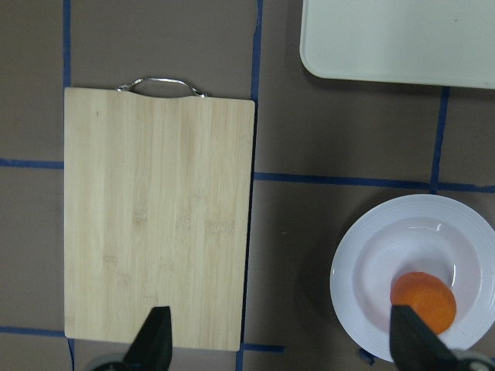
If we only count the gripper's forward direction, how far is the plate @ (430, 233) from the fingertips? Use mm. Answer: 305
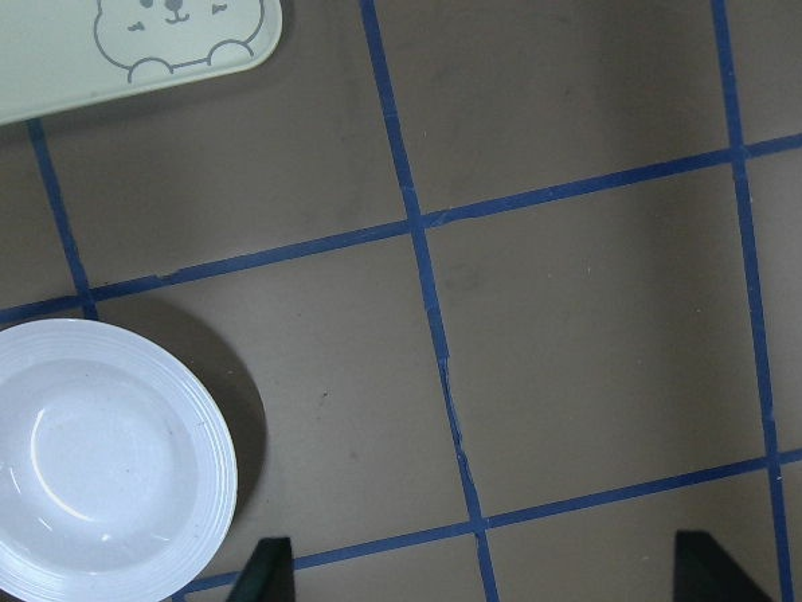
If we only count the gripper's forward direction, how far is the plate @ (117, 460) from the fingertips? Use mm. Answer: 300
